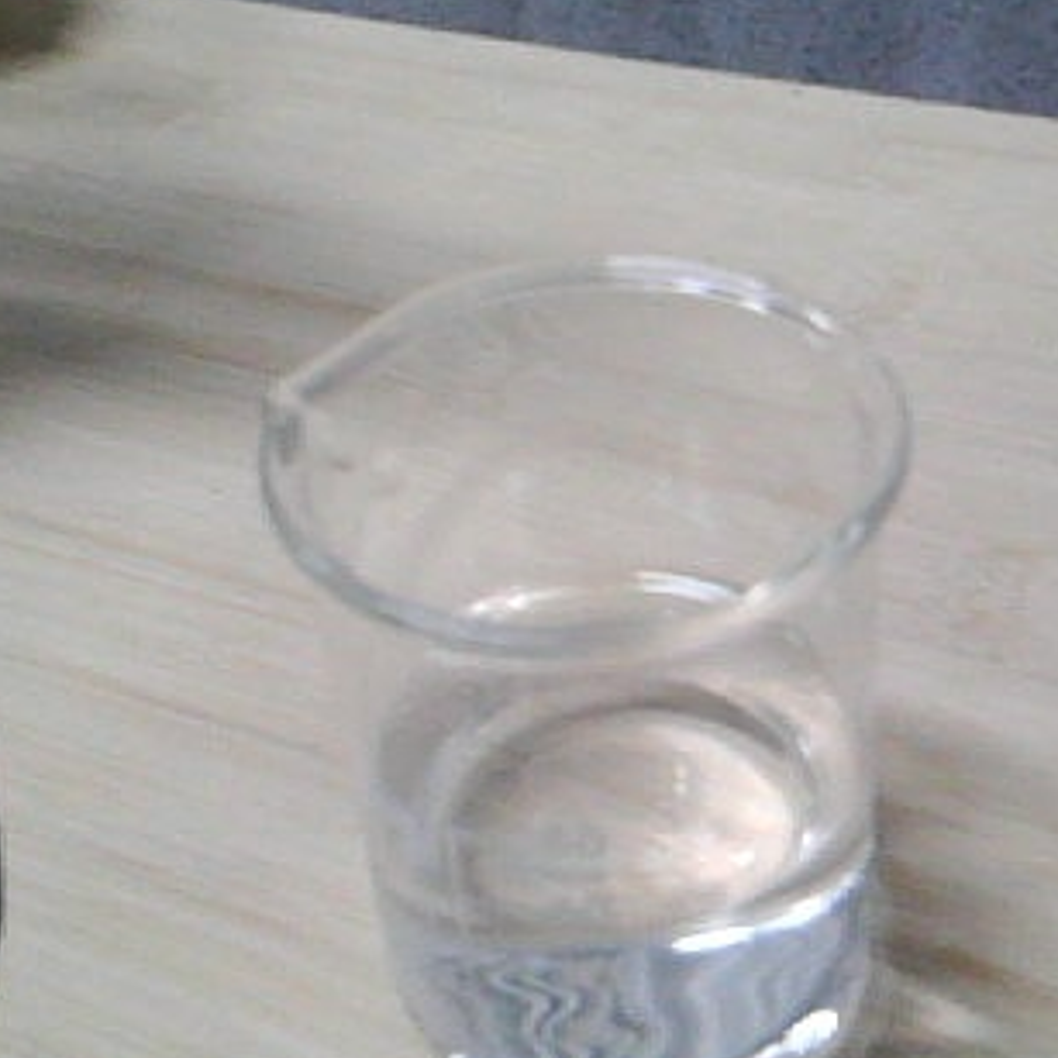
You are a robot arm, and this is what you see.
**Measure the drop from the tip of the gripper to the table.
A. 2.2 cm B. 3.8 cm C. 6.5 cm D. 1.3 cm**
C

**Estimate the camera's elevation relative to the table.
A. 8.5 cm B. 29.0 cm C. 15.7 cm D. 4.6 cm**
C

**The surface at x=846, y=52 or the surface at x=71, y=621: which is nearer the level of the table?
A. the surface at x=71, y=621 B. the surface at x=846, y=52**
B

